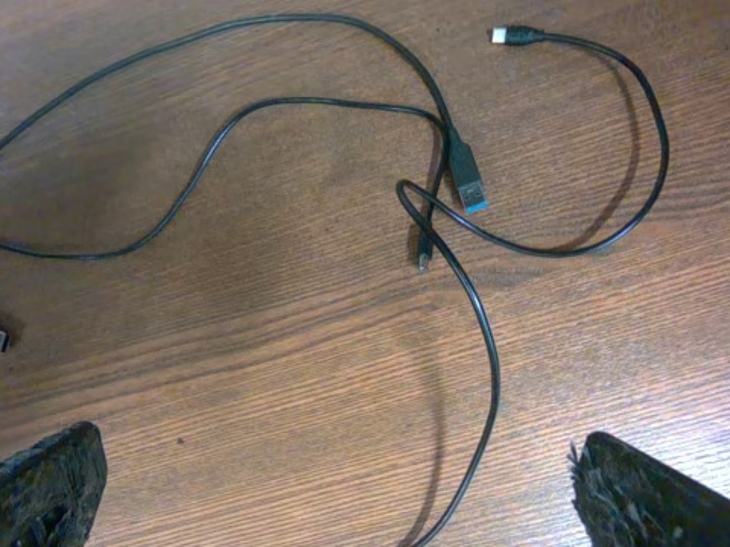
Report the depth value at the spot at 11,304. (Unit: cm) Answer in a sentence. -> It's about 29.7 cm away.
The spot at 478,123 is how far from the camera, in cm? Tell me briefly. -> 28.5 cm or so.
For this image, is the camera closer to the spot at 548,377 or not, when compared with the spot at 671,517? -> no
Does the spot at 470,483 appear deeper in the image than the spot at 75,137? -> no
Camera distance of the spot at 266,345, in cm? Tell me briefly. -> About 27.4 cm.
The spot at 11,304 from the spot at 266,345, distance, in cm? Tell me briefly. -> Close to 16.9 cm.
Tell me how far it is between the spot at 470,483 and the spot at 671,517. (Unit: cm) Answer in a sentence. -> The distance is about 19.1 cm.
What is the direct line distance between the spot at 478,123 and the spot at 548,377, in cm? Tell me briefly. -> About 14.5 cm, straight-line.
